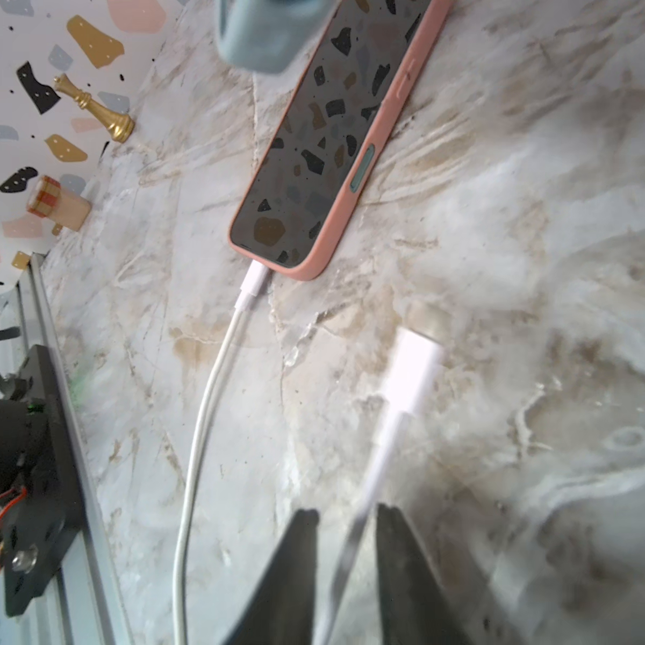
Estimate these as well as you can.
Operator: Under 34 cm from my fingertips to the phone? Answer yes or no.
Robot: yes
